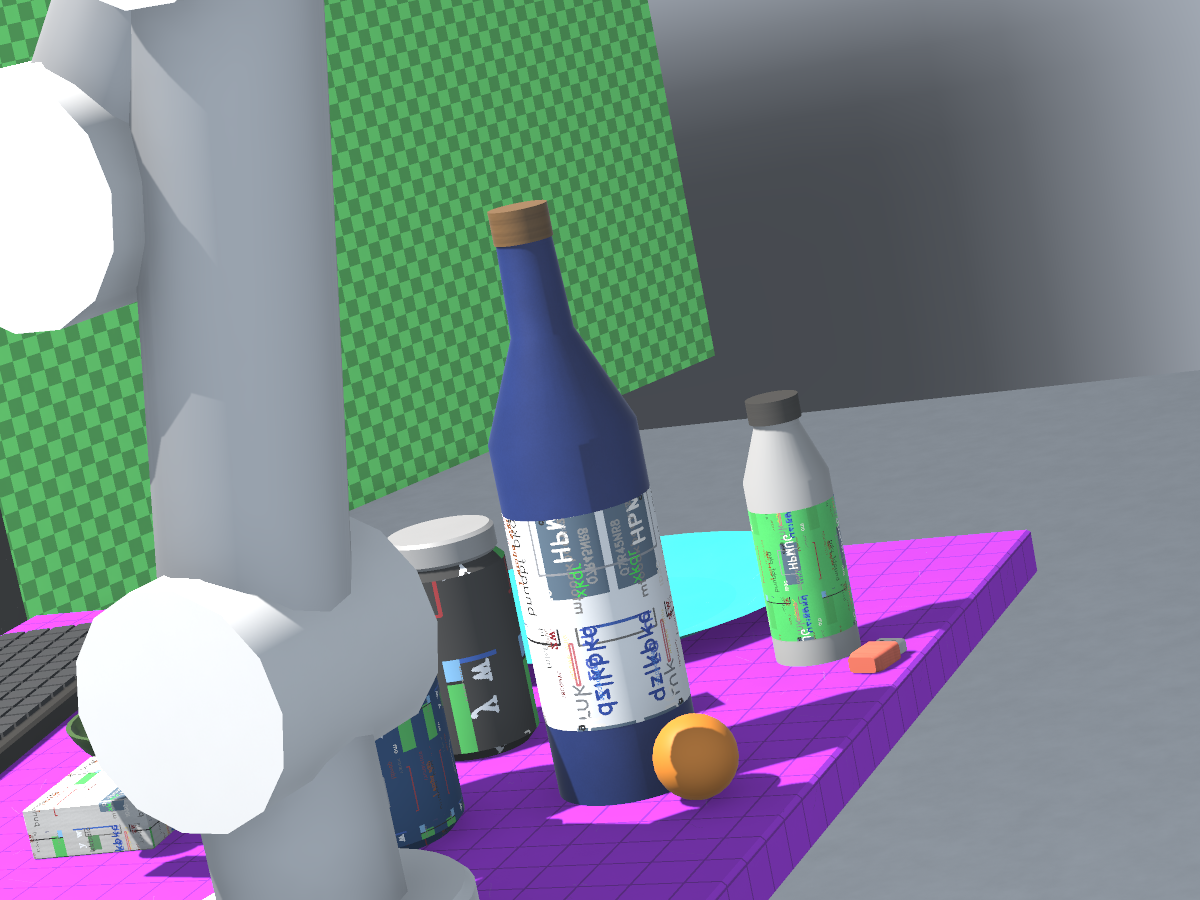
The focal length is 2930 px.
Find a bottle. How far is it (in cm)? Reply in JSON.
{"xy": [797, 537], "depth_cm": 162.4}
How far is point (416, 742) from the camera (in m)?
1.45
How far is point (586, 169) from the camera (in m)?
7.07
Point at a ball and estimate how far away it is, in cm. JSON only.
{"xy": [695, 756], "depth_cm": 143.0}
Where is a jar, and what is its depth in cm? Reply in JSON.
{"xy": [473, 634], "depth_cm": 157.2}
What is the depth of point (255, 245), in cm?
118.4
